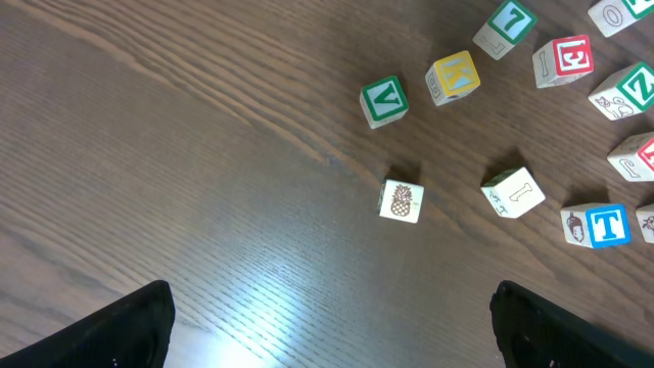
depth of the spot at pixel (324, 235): 11.6 inches
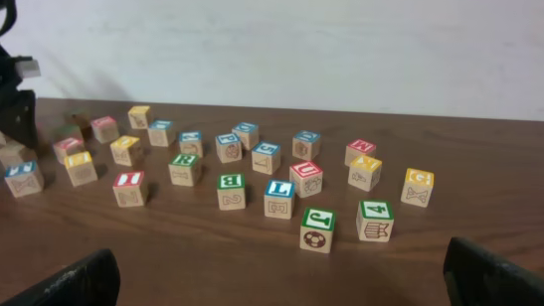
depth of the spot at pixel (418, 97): 22.9 inches
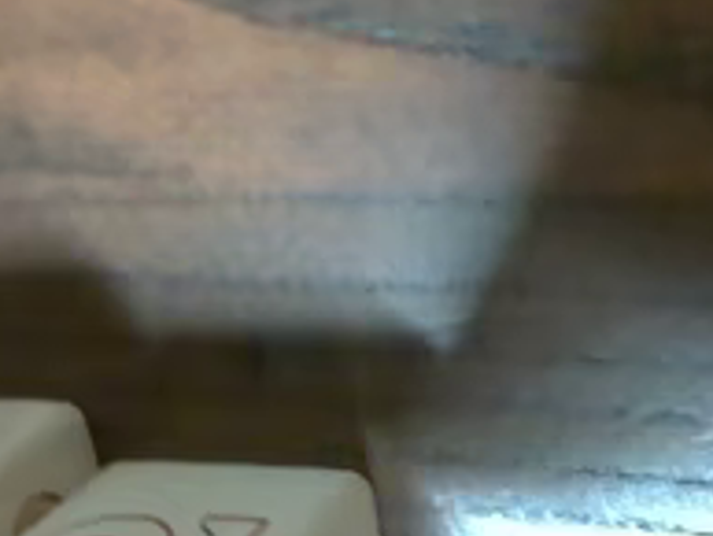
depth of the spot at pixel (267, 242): 4.4 inches
